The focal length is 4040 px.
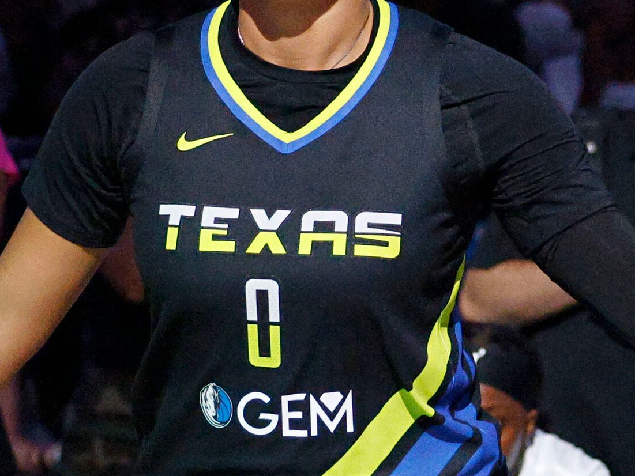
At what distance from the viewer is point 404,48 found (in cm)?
607

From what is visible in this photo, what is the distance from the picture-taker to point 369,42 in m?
6.11

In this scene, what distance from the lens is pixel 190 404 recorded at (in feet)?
19.5

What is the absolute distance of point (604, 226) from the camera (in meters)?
5.92

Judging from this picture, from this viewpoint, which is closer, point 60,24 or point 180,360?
point 180,360

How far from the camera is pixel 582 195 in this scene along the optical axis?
5.95m

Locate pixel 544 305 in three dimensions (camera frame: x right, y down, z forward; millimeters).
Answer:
(563, 166, 9995)

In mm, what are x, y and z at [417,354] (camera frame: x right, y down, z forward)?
(145, 168, 5844)

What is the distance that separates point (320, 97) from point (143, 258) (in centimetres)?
36

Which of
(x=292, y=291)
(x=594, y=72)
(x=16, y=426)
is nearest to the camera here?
(x=292, y=291)

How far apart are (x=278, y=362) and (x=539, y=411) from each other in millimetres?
3711

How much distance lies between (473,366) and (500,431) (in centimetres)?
239

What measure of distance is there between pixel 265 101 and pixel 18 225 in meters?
0.60

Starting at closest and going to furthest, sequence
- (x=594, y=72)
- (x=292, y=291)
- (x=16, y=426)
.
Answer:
1. (x=292, y=291)
2. (x=16, y=426)
3. (x=594, y=72)

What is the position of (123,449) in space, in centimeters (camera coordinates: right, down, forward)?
(-55, 60, 1151)

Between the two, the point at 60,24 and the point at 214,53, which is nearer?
the point at 214,53

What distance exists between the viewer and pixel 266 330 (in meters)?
5.80

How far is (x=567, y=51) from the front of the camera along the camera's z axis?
1409 centimetres

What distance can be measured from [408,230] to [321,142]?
0.67 ft

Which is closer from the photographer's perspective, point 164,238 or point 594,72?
point 164,238

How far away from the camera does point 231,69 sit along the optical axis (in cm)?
606

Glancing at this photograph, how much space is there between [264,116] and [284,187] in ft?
0.54

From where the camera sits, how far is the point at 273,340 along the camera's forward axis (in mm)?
5796
